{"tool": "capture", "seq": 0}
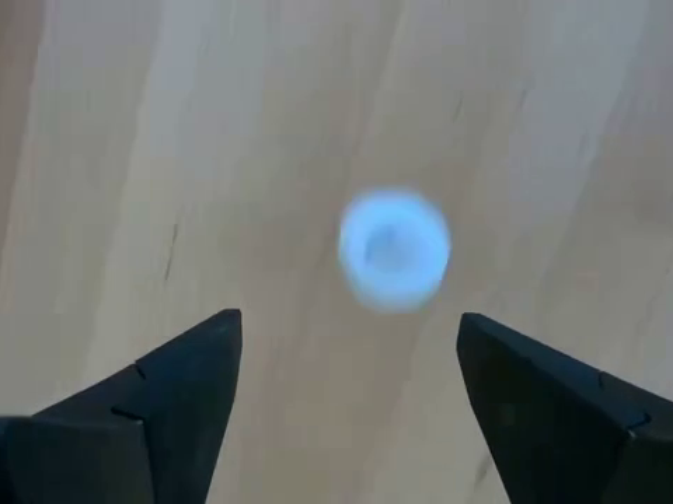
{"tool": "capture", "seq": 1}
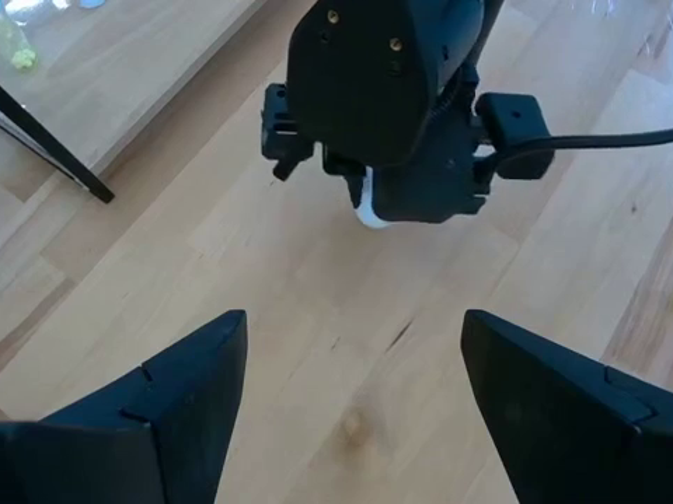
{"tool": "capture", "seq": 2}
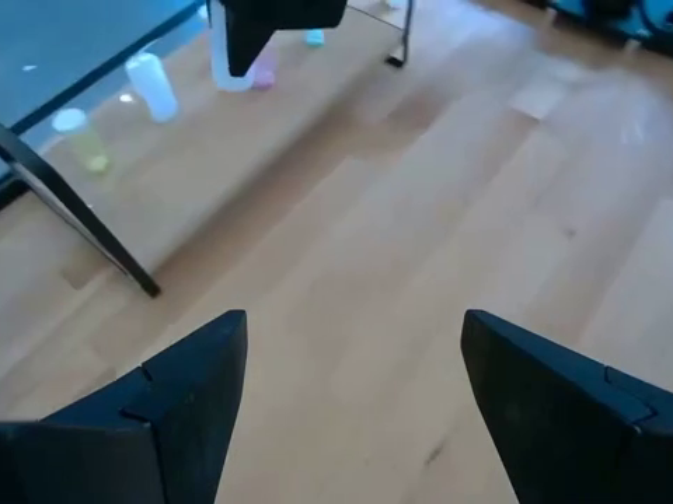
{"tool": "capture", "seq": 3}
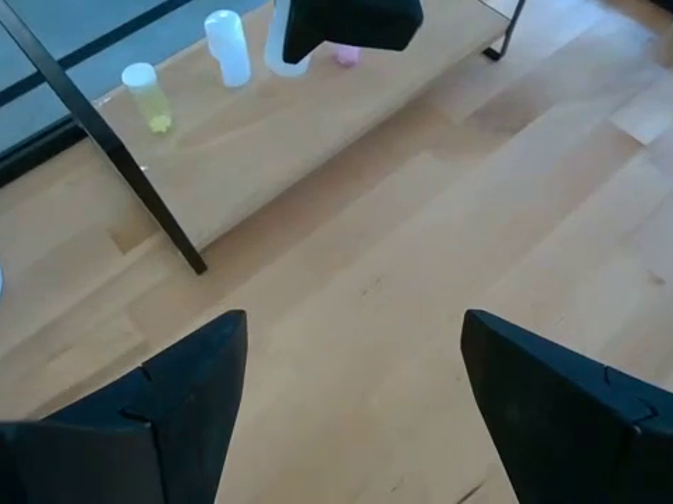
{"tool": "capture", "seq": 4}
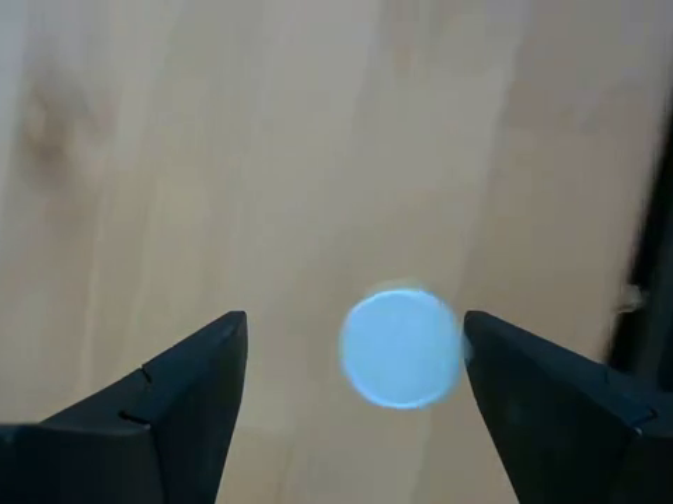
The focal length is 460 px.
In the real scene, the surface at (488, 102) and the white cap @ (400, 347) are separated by 100 mm, point to point.
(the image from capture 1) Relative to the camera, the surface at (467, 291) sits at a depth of 376 mm.
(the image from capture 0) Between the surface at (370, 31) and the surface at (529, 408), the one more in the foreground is the surface at (529, 408).
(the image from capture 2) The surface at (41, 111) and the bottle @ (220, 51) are 1840 mm apart.
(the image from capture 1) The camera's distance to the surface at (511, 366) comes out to 84 mm.
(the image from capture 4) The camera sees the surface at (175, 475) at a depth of 66 mm.
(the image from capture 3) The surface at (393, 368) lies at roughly 369 mm from the camera.
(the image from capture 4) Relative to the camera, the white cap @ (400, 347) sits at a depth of 101 mm.
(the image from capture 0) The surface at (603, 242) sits 198 mm from the camera.
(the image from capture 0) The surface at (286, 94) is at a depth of 186 mm.
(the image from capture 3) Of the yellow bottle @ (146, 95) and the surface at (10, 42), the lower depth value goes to the yellow bottle @ (146, 95).
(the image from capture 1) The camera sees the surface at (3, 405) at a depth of 332 mm.
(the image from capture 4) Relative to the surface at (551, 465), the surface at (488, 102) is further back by 85 mm.
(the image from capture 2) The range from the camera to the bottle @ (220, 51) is 331 mm.
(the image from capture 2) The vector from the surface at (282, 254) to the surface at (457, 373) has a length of 190 mm.
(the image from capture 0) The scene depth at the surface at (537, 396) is 74 mm.
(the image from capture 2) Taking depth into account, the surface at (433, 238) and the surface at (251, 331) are 194 mm apart.
